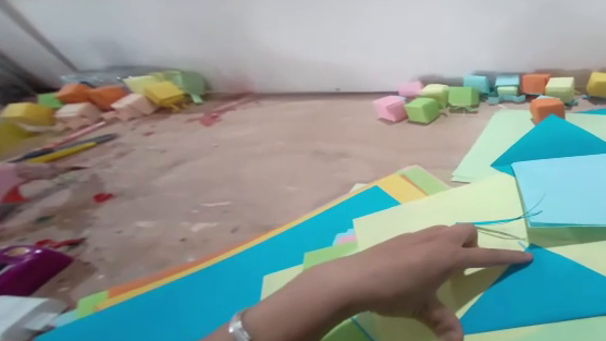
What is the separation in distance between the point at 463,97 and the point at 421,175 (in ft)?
0.669

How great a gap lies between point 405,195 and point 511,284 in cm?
18.7

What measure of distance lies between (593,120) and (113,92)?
0.920 metres

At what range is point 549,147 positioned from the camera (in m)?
0.351

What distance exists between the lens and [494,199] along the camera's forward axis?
0.344 meters

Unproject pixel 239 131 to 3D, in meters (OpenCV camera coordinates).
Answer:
(-0.097, -0.091, 0.741)

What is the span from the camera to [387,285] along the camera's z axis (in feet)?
0.776

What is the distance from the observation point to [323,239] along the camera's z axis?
16.20 inches

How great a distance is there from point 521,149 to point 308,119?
408mm

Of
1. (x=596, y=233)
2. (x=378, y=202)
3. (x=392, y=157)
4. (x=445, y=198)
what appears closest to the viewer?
(x=596, y=233)

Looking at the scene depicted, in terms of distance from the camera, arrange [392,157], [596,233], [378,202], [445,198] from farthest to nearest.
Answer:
[392,157] → [378,202] → [445,198] → [596,233]

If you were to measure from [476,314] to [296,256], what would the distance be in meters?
0.198

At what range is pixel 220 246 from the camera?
48.4cm

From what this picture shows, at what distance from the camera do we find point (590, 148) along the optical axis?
323 millimetres

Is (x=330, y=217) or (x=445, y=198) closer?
(x=445, y=198)

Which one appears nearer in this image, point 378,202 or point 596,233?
point 596,233

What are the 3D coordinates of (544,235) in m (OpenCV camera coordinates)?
(0.208, 0.088, 0.280)

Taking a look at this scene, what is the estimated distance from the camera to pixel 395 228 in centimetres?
37.3

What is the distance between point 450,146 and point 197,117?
0.553 meters

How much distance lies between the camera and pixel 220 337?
0.254 m

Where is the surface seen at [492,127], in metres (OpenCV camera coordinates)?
(0.247, -0.083, 0.457)

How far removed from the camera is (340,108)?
68.9 centimetres
